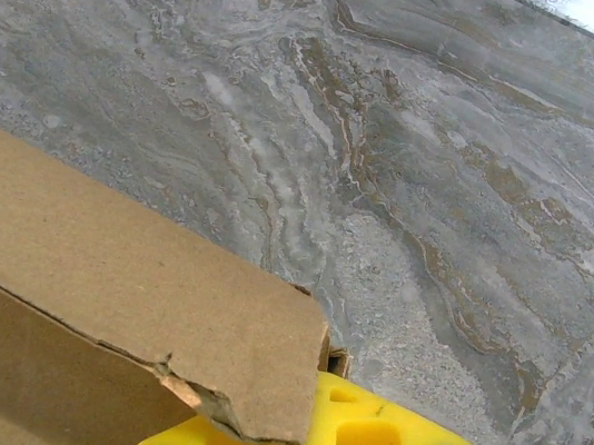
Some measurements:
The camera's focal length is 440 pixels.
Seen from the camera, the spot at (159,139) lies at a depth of 0.298 m.
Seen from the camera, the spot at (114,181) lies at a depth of 0.280 m.
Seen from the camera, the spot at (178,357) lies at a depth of 0.069 m.
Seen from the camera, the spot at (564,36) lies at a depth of 0.416 m.
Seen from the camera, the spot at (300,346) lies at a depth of 0.081 m.
